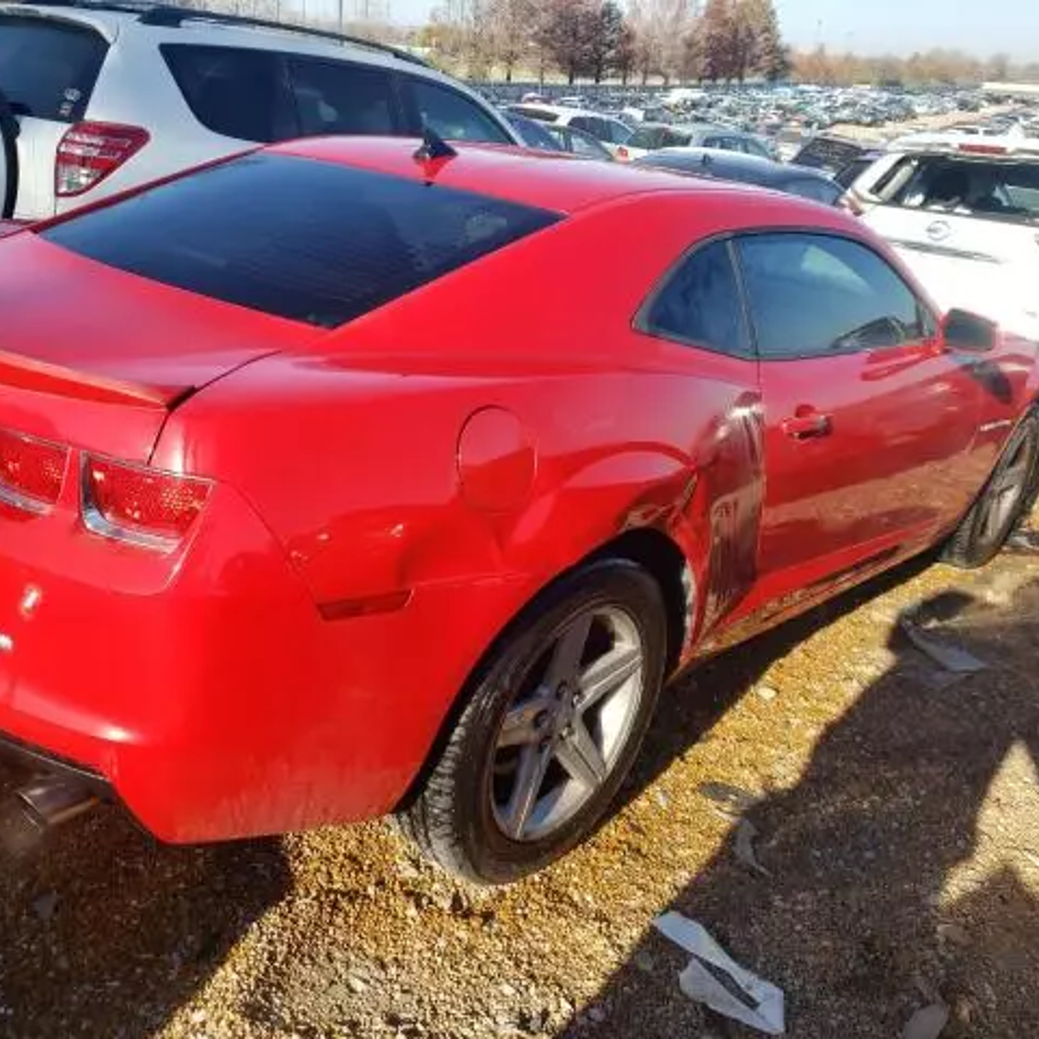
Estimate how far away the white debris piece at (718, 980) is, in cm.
234.2
